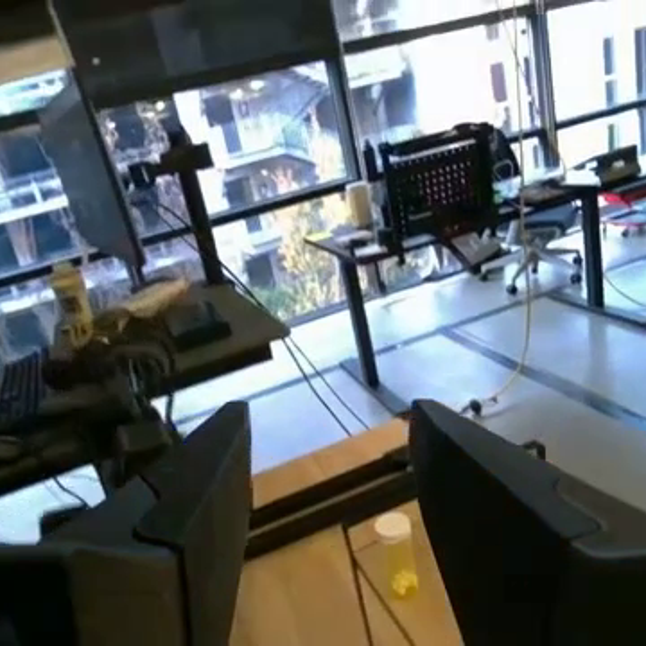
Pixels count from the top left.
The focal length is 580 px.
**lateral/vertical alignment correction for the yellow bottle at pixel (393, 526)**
right: 0.07 m, down: 0.24 m

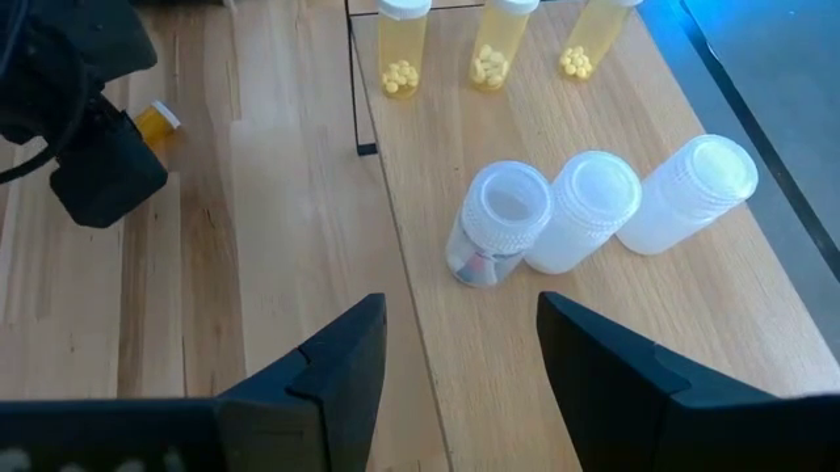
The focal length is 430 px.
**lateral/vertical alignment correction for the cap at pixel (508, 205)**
right: 0.02 m, up: 0.01 m

